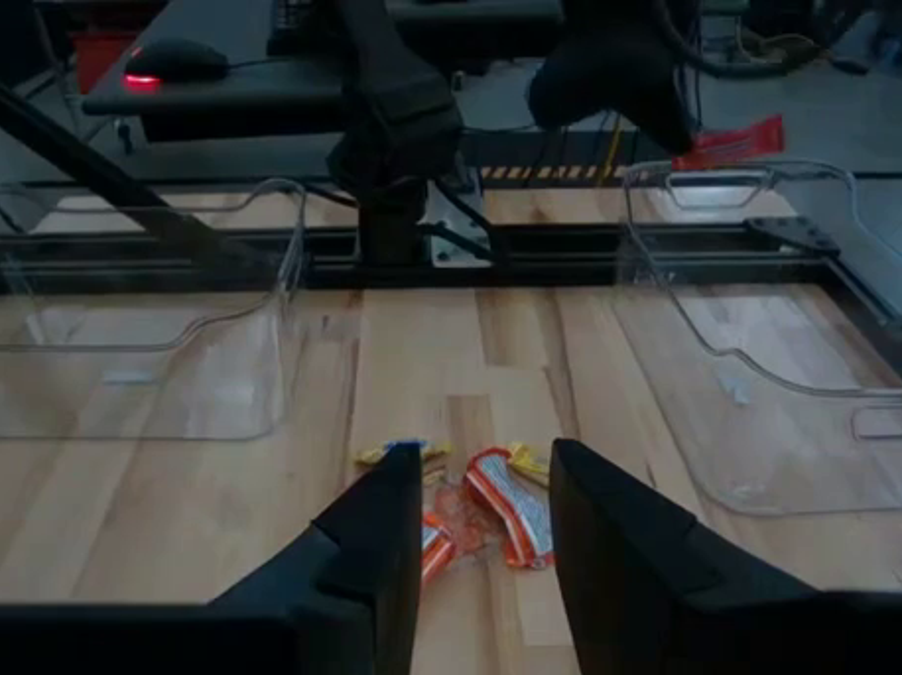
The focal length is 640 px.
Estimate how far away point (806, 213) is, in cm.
58.7
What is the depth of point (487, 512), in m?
0.357
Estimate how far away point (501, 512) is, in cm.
34.4
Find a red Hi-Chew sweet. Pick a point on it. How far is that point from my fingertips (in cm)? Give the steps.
Where the fingertips would meet: at (470, 466), depth ≈ 10.9 cm
Red Hi-Chew sweet: at (515, 504), depth ≈ 34.5 cm
Forward = object depth - fingertip depth = 34.5 - 10.9 = 23.6 cm
Right of the fingertips ≈ 4.7 cm
Down from the fingertips ≈ 6.1 cm
Total distance = √(forward² + right² + down²) = √(23.6² + 4.7² + 6.1²) = 24.8 cm
